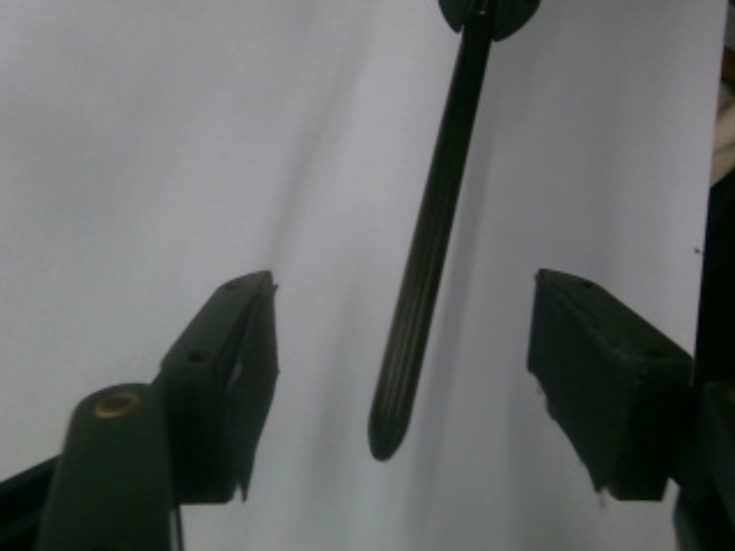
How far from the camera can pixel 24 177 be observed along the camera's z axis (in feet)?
0.577

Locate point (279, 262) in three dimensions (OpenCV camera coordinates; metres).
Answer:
(-0.031, -0.004, 0.174)

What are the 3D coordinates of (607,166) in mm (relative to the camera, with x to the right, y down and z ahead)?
(91, -42, 191)

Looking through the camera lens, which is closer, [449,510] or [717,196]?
[449,510]

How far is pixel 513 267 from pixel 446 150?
0.082 m

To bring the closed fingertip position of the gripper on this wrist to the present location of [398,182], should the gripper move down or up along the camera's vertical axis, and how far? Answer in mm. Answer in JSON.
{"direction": "up", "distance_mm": 42}

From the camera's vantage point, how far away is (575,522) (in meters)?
0.157

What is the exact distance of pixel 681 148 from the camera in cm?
19.6

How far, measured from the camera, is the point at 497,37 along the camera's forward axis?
0.125 meters

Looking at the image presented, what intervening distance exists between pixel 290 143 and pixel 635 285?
0.135m

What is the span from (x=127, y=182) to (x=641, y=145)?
195 millimetres

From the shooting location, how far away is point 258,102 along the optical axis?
0.624 ft

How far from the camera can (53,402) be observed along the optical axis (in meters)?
0.157

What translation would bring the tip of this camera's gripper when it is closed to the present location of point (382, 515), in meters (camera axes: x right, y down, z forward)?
(-0.002, 0.067, 0.040)

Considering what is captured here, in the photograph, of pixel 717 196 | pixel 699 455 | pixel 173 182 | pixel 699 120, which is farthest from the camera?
pixel 717 196

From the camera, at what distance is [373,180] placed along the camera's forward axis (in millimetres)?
184

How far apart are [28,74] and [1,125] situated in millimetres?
23

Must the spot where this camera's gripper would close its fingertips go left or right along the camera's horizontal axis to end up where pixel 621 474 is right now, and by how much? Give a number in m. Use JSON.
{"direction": "right", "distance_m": 0.031}

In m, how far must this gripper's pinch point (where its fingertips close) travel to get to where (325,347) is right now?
0.059

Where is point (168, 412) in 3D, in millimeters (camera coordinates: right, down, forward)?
(-27, 18, 66)

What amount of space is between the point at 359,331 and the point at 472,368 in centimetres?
4.0

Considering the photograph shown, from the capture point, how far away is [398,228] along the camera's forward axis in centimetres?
18.0

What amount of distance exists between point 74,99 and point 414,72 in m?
0.131

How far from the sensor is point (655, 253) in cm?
18.3

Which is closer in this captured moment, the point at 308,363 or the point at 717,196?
the point at 308,363

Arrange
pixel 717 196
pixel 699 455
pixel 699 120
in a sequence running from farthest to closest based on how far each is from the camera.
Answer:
pixel 717 196, pixel 699 120, pixel 699 455

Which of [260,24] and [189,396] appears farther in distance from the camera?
[260,24]
